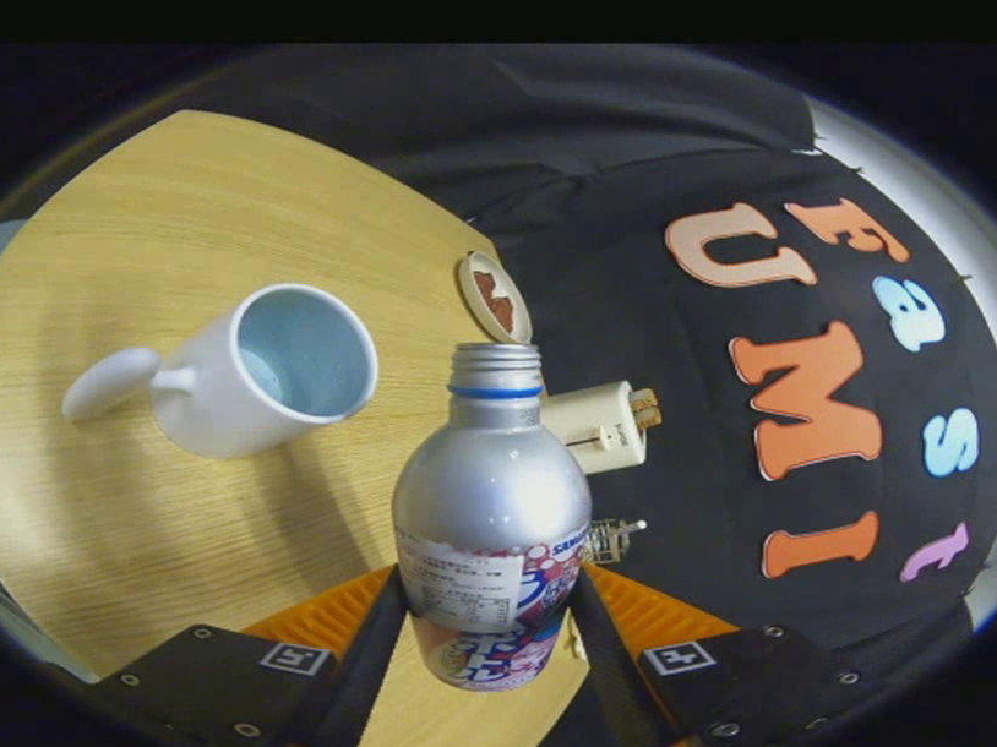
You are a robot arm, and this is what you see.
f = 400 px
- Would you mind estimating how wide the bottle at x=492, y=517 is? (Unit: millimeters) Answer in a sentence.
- The bottle at x=492, y=517 has a width of 62 mm.
